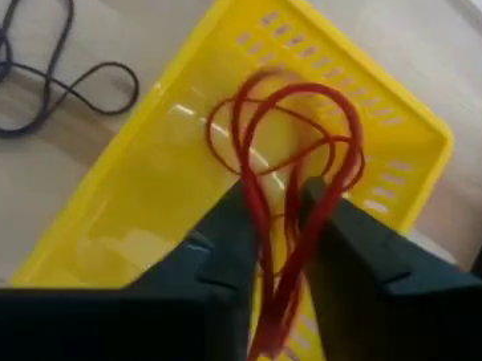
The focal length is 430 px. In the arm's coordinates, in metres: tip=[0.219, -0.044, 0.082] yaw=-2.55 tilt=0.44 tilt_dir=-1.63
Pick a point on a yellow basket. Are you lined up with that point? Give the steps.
Yellow basket: pixel (157, 181)
Where the gripper would land: (213, 163)
Error right in the image: about -0.026 m
Error up in the image: about -0.008 m
Image right, in the arm's axes = (cos(yaw), sin(yaw)) = (cos(-2.55), sin(-2.55)) = (-0.830, -0.558)
Image up, in the arm's axes = (-sin(yaw), cos(yaw)) = (0.558, -0.830)
Move = error right * image right + error up * image up = -0.026 * (-0.830, -0.558) + (-0.008) * (0.558, -0.830) = (0.017, 0.021) m
Goal = tip + move = (0.219, -0.044) + (0.017, 0.021) = (0.236, -0.023) m
Distance to move = sqrt(0.017^2 + 0.021^2) = 0.027 m
Lined up (within 0.02 m)? 0.027 >= 0.02, so no
